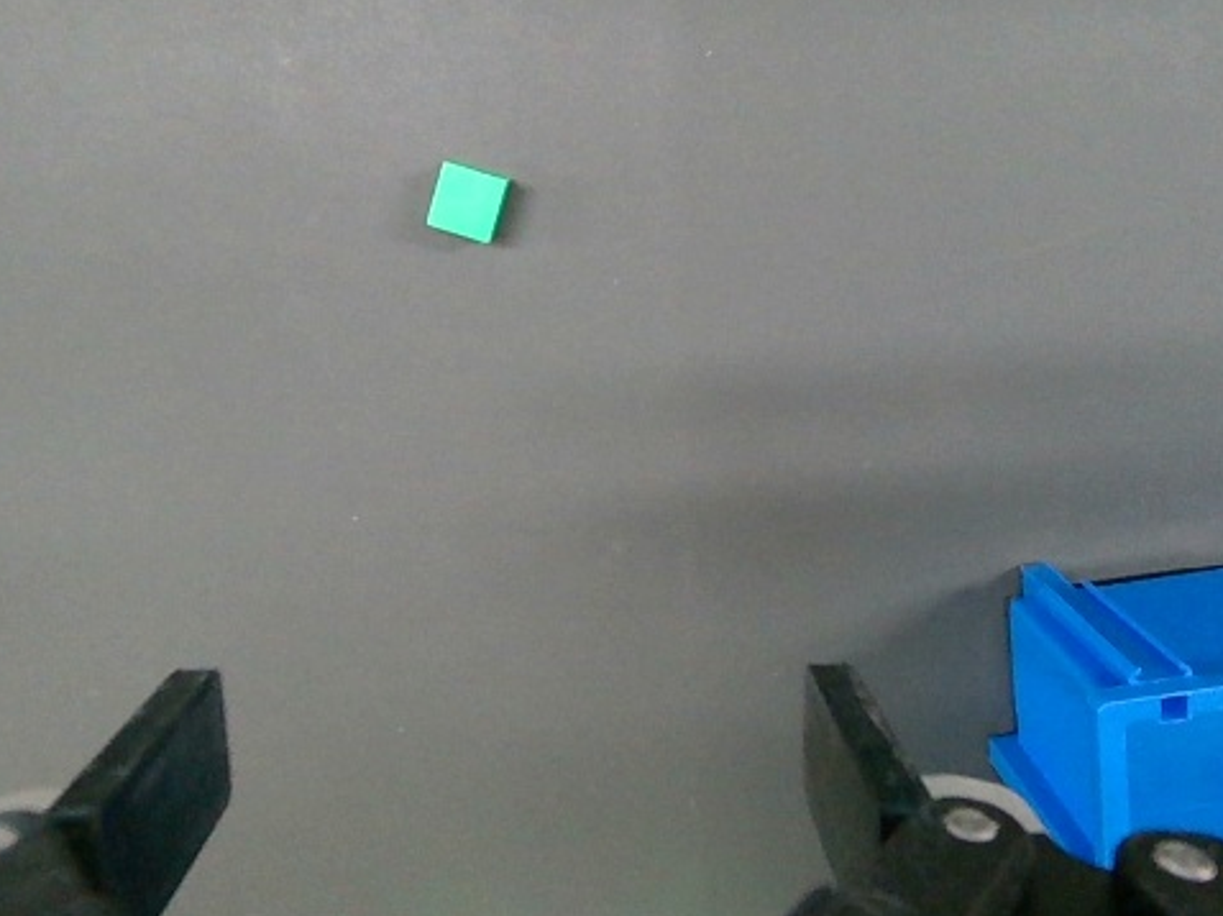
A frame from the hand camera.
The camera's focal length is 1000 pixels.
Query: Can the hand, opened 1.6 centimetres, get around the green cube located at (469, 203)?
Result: No
